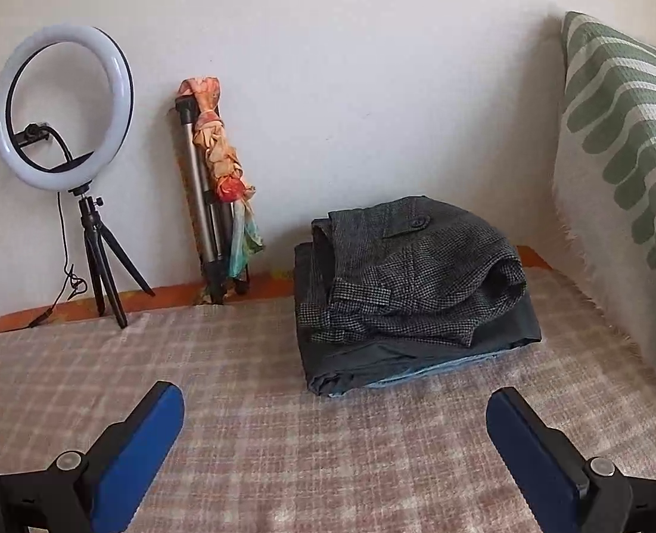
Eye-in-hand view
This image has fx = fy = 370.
depth reading for the surface at (623, 157) (centimetres) = 35.2
closest to lens, the surface at (39, 390) or the surface at (325, 453) = surface at (325, 453)
depth reading for the surface at (586, 83) (centimetres) = 37.2
sensor-to-surface at (148, 382) distance (centimetres) = 39.0
which nearer the surface at (504, 227) or the surface at (633, 356) = surface at (633, 356)
distance between the surface at (633, 356) and the surface at (148, 382) (centimetres) = 58.6
the surface at (504, 227) to the surface at (325, 453) straight line (centimetres) = 47.3
